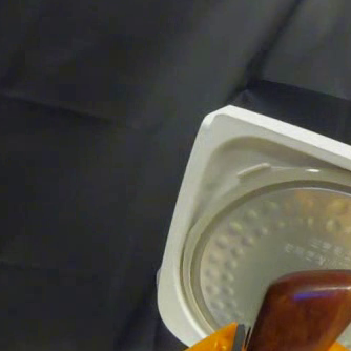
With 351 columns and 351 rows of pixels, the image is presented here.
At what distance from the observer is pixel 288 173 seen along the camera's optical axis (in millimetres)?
202

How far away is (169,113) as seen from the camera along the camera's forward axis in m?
0.79

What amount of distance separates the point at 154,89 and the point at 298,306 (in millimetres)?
795

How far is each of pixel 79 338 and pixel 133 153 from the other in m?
0.61

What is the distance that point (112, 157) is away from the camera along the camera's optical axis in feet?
2.74

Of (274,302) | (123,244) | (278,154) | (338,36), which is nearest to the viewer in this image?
(274,302)

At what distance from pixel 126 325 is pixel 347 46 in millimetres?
934

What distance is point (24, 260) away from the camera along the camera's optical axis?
2.832ft

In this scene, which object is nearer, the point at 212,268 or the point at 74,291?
the point at 212,268

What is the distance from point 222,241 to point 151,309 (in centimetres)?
62.4

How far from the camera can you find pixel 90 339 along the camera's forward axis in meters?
0.84

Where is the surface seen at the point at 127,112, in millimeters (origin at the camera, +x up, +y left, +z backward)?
(178, 125, -835)

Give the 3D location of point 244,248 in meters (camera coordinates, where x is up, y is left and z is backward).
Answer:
(-0.058, -0.046, -0.226)

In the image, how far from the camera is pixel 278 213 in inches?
8.25

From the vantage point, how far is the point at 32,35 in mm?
760

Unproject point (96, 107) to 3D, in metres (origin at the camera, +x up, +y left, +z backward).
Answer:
(0.199, 0.214, -0.868)

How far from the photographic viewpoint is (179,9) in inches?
32.72

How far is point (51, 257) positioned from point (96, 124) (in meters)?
0.42

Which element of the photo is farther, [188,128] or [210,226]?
[188,128]

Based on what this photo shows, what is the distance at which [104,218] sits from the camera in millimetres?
828

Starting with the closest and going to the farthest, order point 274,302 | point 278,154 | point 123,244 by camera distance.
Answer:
1. point 274,302
2. point 278,154
3. point 123,244

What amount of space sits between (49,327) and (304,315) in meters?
1.03

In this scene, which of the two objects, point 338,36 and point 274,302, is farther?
point 338,36
